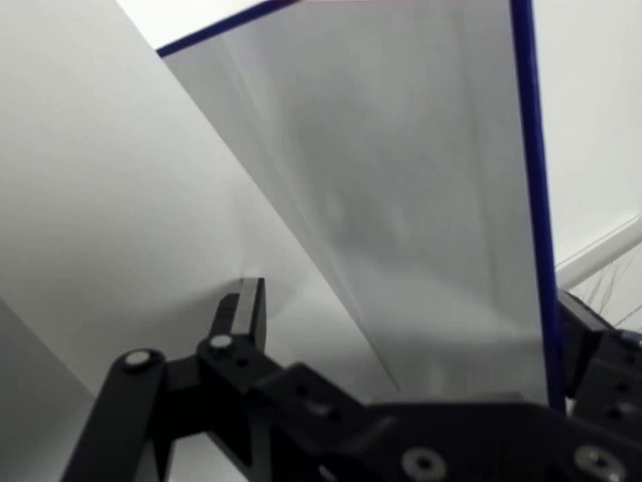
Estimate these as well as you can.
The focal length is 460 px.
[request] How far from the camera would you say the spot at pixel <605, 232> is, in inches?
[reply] Looks like 20.6 inches.
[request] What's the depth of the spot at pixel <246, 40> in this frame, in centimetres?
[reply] Close to 16.3 centimetres.
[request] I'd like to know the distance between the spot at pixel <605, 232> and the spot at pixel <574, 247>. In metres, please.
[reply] Looks like 0.054 metres.
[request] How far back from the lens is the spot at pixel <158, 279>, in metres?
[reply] 0.157 metres.
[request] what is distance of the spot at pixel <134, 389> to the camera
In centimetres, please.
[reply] Its depth is about 9.5 centimetres.
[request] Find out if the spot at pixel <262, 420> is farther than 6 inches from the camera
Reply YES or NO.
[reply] NO
